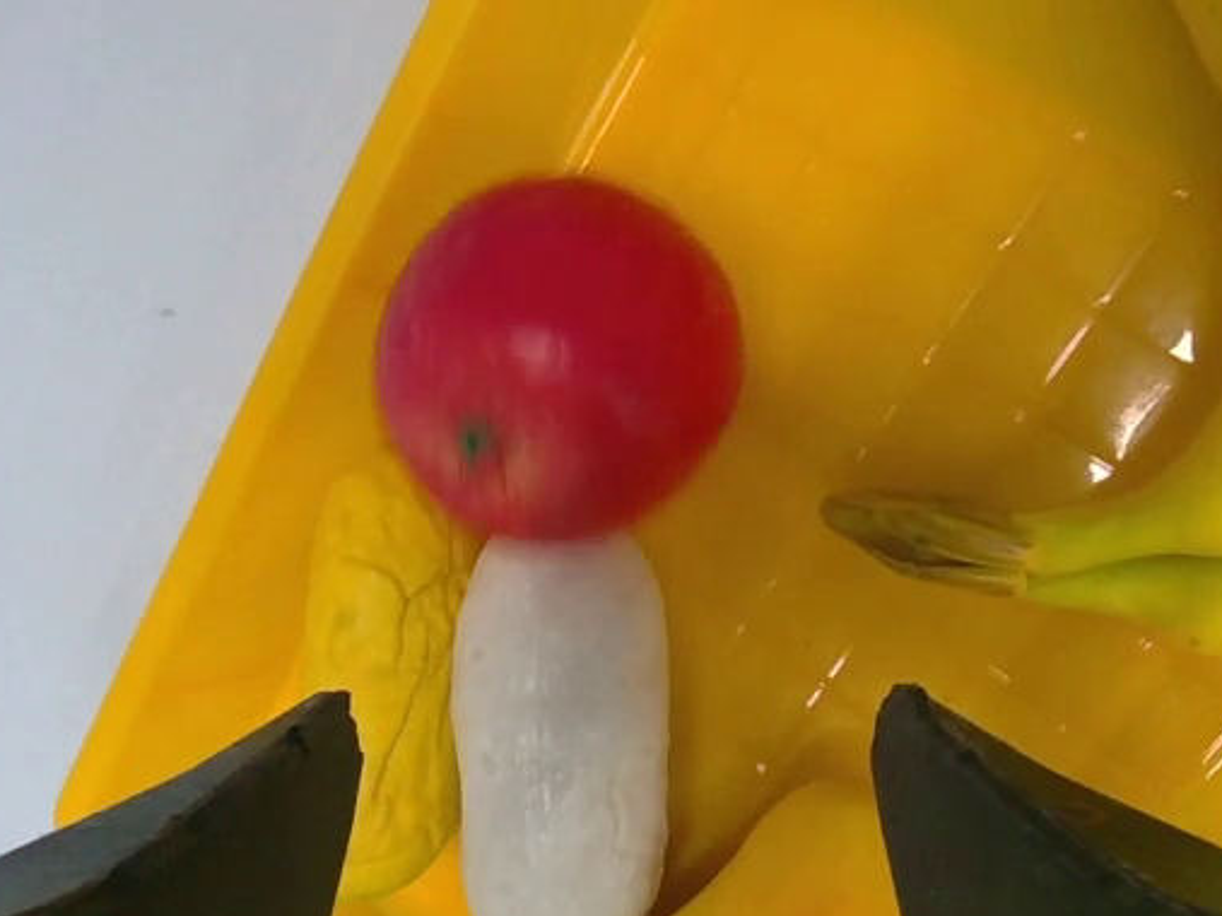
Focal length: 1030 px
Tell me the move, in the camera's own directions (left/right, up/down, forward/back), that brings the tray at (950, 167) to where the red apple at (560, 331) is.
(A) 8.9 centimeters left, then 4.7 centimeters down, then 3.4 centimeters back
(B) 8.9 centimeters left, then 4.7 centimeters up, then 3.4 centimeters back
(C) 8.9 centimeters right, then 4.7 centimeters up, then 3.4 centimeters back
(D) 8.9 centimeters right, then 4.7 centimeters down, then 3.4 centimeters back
A
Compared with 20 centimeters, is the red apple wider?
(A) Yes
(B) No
B
